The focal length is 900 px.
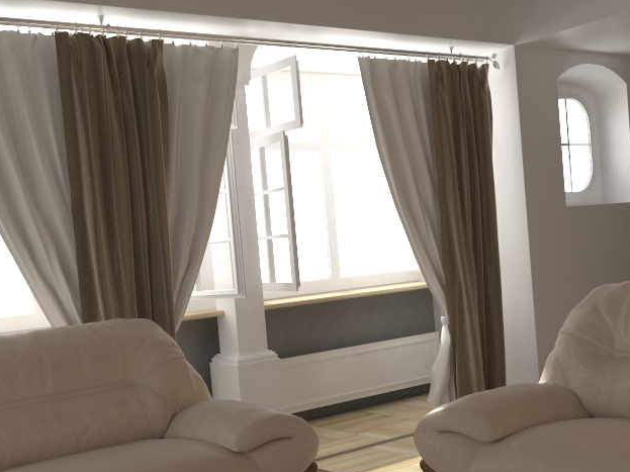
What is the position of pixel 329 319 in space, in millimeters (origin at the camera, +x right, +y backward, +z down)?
(93, -5953, 559)

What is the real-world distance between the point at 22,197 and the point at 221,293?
1353mm

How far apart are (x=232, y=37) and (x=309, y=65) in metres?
1.32

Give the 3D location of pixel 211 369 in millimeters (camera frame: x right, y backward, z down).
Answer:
(-606, -5219, 784)

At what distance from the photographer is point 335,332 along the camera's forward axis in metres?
5.98

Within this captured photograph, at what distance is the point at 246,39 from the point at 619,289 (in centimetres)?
235

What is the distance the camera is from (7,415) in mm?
3064

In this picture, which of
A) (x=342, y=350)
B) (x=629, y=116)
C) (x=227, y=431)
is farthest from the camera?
(x=629, y=116)

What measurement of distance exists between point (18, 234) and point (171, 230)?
2.64ft

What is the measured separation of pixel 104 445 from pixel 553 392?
1.64 metres

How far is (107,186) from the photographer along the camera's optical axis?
416 cm

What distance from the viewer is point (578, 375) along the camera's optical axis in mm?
3202

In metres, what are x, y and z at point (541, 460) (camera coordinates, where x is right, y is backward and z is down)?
(0.69, -2.72, 0.68)

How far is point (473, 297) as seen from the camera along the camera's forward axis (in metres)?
5.56

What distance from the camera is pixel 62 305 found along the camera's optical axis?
410cm

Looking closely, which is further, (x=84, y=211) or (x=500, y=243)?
(x=500, y=243)

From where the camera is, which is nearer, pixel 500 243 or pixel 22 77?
pixel 22 77

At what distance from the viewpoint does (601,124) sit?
6.80 metres

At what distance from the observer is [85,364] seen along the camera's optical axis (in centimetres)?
333

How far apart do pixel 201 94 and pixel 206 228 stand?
2.24 ft

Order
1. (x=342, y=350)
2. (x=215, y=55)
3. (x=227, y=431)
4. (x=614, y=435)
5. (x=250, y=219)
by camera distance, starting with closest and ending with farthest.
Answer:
1. (x=614, y=435)
2. (x=227, y=431)
3. (x=215, y=55)
4. (x=250, y=219)
5. (x=342, y=350)

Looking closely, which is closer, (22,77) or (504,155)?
(22,77)

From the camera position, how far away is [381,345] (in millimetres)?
6079
